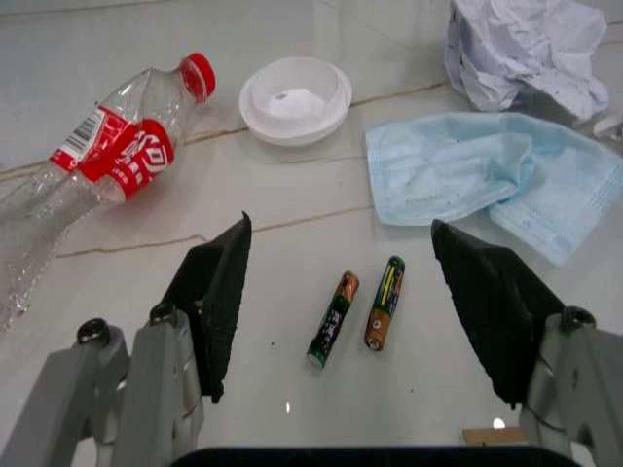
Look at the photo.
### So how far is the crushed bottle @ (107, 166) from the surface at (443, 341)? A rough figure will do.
I'd say 22 centimeters.

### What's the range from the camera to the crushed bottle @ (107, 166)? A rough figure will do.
Its depth is about 21 centimeters.

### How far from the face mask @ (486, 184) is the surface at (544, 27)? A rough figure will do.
It comes to 14 centimeters.

